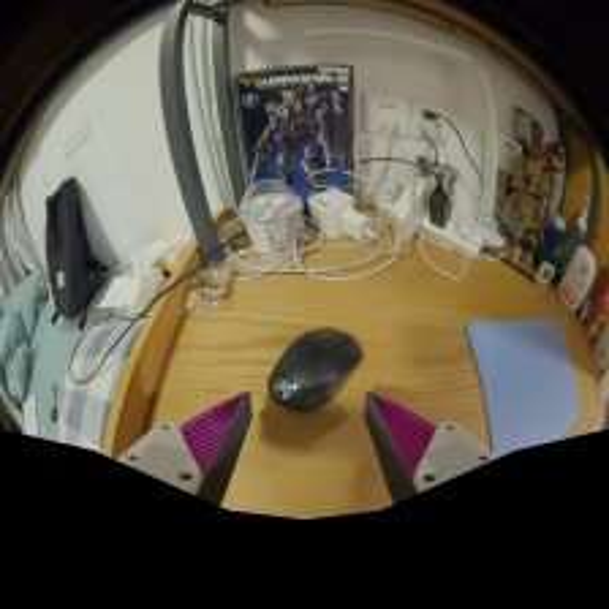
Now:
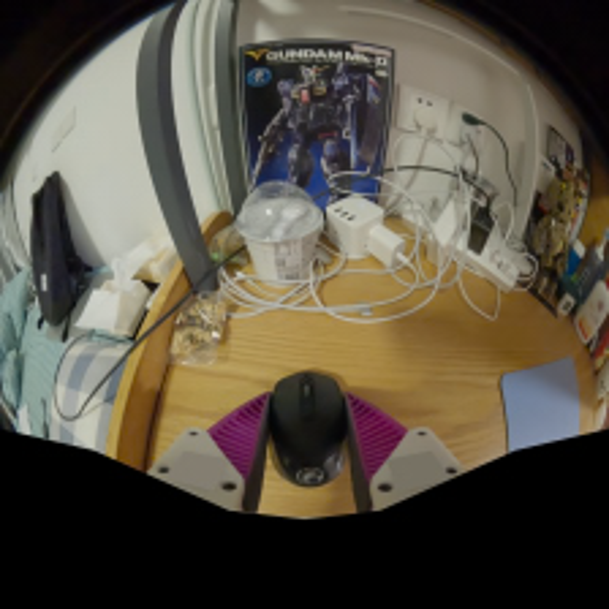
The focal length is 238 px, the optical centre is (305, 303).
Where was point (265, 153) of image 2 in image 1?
[259, 160]
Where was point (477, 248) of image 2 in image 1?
[438, 223]
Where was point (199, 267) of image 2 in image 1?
[210, 244]
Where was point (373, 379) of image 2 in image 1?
[343, 318]
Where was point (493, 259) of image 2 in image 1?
[457, 231]
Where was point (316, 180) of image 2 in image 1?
[300, 179]
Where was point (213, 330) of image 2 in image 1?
[220, 288]
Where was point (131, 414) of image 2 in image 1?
[150, 348]
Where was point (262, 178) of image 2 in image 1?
[257, 178]
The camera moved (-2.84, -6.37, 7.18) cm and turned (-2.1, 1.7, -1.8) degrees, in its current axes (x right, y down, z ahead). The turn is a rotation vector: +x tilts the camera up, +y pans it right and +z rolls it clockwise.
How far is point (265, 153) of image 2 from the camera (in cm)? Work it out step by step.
Match in image 1: (259, 160)
Lens distortion: too large to triangulate
Estimated depth ≈ 27.1 cm
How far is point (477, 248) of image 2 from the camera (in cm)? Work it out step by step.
Match in image 1: (438, 223)
Lens distortion: too large to triangulate
Estimated depth ≈ 27.7 cm
